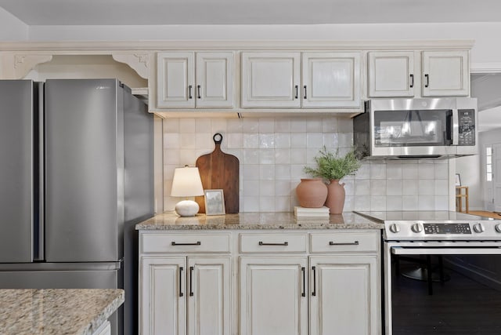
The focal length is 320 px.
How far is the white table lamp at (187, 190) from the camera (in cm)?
253.7
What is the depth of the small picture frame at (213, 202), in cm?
258.4
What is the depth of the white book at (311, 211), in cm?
236.1
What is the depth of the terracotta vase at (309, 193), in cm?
241.8
